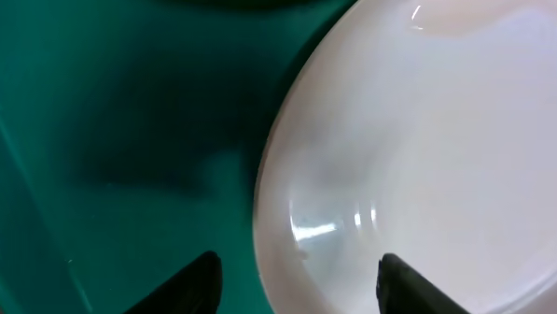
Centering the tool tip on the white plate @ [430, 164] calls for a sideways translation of 5.7 cm right.
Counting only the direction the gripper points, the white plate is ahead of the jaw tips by 4.5 cm.
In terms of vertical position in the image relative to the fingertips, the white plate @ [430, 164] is further up.
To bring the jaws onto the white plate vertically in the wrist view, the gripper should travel 1.4 cm up.
